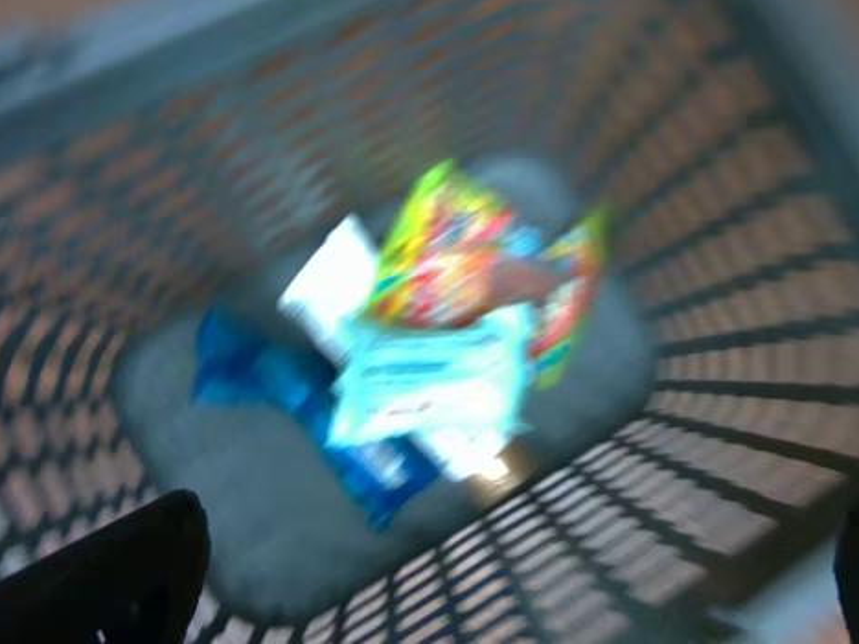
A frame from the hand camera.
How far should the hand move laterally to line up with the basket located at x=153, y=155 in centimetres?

15.4 cm to the left

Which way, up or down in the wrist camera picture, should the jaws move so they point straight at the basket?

up

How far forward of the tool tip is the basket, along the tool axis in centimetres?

about 18.7 cm

